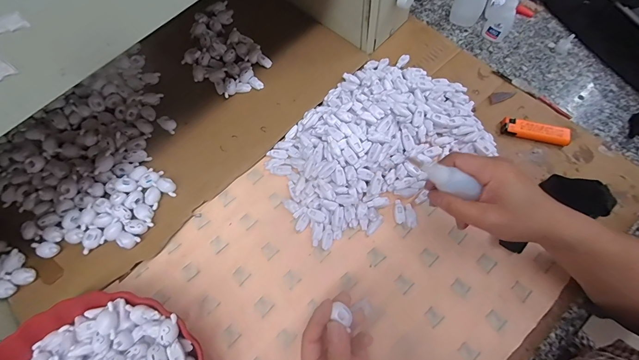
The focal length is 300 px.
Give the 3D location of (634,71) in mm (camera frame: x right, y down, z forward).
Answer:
(429, -147, 407)

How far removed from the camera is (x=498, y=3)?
0.46 metres

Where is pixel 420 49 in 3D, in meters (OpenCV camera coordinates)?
(0.154, -0.200, 0.457)

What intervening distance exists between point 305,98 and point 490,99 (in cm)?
26.2

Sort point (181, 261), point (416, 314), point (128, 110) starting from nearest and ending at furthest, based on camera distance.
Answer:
1. point (416, 314)
2. point (181, 261)
3. point (128, 110)

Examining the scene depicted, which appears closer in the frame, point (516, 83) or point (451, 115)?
point (451, 115)

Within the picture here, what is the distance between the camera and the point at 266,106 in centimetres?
42.0

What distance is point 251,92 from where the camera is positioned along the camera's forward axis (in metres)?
0.43

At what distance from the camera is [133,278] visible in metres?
0.36

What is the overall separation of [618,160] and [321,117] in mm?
380

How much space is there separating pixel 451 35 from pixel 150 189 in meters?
0.50

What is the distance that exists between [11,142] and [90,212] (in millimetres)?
174

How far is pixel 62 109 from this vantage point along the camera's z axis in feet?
1.38

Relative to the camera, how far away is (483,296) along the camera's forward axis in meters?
0.33

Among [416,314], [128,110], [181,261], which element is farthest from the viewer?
[128,110]

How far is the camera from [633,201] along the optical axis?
0.36m

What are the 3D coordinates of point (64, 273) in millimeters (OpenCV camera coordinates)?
(-299, 110, 350)

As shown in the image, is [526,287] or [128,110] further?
[128,110]

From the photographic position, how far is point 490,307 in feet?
1.06

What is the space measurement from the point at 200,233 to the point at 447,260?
0.30 m

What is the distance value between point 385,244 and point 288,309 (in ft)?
0.44

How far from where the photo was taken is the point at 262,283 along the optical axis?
1.144 feet
